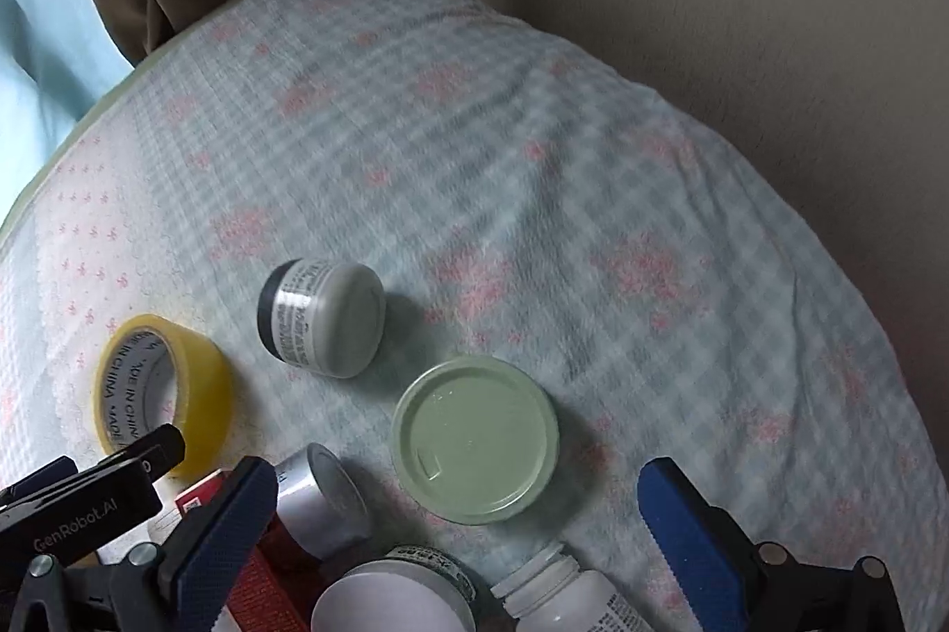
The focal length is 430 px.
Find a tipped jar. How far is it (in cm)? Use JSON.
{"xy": [324, 318], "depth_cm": 17.7}
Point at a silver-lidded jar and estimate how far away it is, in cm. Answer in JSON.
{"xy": [320, 509], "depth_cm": 16.3}
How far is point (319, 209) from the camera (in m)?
0.246
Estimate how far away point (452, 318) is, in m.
0.217
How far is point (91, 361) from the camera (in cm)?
24.7
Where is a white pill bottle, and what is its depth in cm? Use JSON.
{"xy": [601, 630], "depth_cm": 13.7}
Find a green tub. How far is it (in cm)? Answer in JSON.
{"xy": [476, 446], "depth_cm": 17.0}
